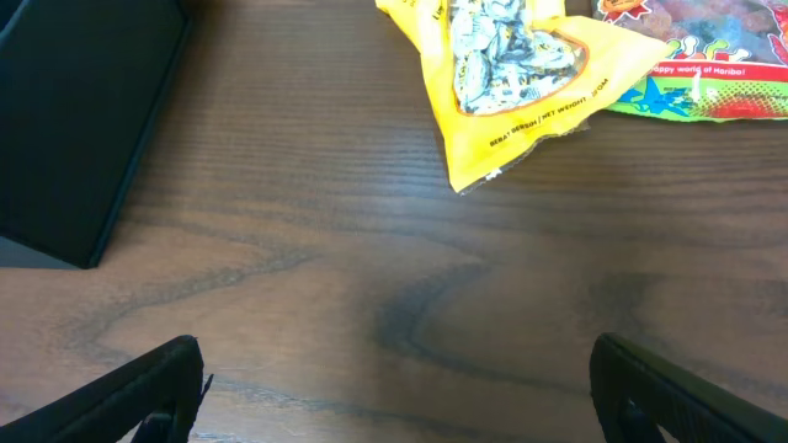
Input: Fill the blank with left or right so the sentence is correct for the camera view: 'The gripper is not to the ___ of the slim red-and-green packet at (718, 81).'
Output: right
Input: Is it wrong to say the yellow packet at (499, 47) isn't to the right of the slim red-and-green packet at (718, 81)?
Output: no
